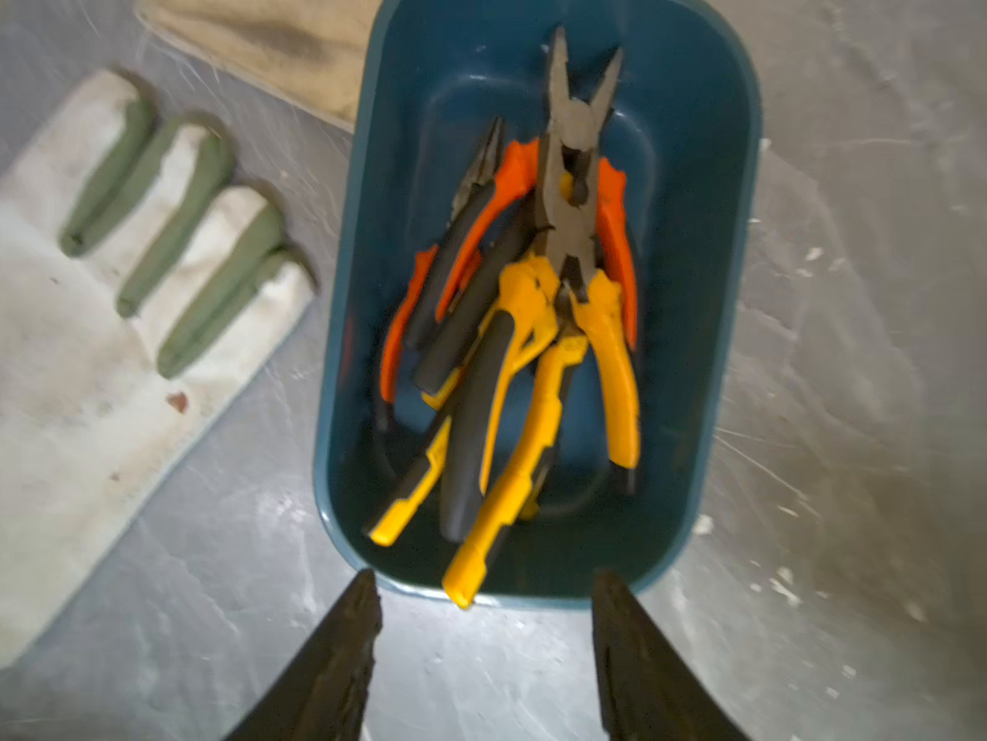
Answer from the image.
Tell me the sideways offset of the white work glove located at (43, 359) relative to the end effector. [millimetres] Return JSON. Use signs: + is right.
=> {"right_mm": -210}
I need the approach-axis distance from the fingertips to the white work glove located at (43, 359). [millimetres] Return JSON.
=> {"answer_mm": 115}
